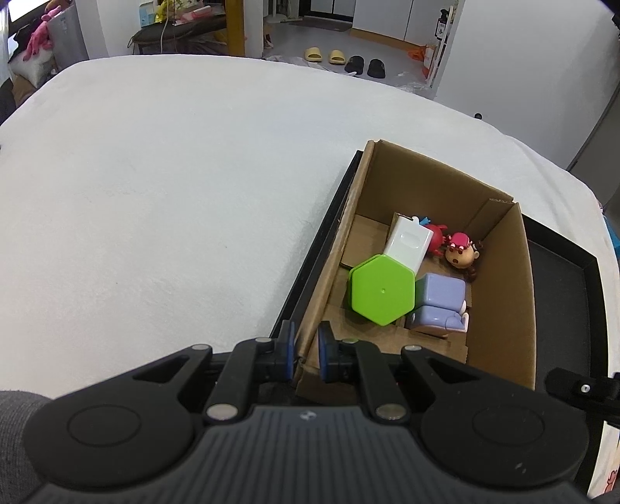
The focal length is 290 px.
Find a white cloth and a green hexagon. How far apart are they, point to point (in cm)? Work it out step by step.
White cloth: at (166, 191), depth ≈ 31.0 cm
Green hexagon: at (382, 286), depth ≈ 19.3 cm
Offset across the image ≈ 23.9 cm
Depth offset = 31.0 − 19.3 = 11.7 cm
Total distance = √(offset across the image² + depth offset²) = √(23.9² + 11.7²) = 26.6 cm
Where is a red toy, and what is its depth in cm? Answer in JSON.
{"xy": [438, 240], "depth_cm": 25.0}
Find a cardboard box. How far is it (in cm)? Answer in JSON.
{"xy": [395, 179], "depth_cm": 24.3}
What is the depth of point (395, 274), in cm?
19.3
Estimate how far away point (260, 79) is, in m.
0.474
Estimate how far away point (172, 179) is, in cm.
32.1
